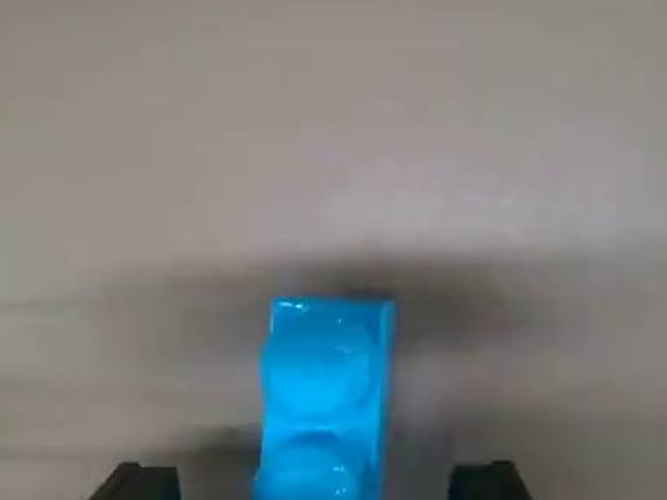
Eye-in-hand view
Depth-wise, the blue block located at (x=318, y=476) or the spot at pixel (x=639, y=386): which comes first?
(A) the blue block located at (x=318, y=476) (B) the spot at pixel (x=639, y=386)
A
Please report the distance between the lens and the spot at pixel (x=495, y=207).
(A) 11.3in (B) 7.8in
B
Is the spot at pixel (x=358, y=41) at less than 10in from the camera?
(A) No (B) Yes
B
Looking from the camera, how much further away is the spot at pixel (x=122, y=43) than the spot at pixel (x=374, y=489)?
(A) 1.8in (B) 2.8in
A
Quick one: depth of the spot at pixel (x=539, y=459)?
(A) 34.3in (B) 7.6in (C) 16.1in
B
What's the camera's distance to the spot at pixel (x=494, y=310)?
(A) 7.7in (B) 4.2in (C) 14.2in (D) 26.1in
A
